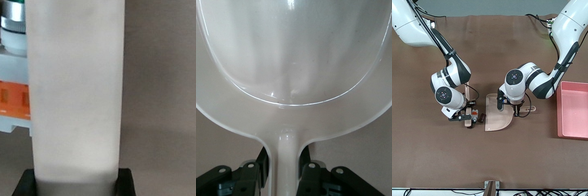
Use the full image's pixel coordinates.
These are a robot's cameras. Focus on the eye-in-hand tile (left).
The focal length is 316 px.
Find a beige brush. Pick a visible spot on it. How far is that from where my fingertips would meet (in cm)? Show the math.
Where the fingertips would meet: at (77, 185), depth ≈ 16.4 cm
Beige brush: at (76, 53), depth ≈ 12.0 cm
Ahead = object depth − fingertip depth = 12.0 − 16.4 = -4.4 cm
Right of the fingertips ≈ 0.2 cm
Down from the fingertips ≈ -6.6 cm
Straight-line distance = √(ahead² + right² + down²) = √((-4.4)² + 0.2² + (-6.6)²) = 7.9 cm
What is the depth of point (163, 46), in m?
0.170
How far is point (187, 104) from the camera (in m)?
0.177
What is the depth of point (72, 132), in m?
0.129
